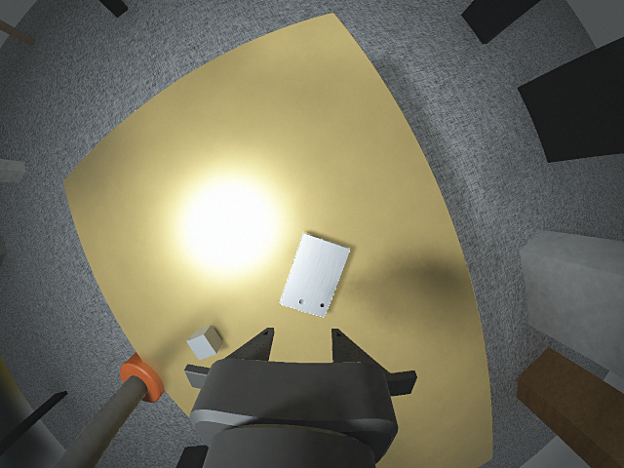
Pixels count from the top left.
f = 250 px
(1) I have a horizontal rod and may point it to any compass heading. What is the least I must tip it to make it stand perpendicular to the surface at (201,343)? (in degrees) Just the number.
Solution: 89
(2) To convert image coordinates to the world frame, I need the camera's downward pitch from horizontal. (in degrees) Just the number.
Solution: 84
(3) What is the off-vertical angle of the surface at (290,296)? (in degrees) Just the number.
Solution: 90
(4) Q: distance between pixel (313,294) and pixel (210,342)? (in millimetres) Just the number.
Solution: 155
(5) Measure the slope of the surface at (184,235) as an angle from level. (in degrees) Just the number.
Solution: 0
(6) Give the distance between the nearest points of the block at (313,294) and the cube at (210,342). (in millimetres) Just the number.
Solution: 111
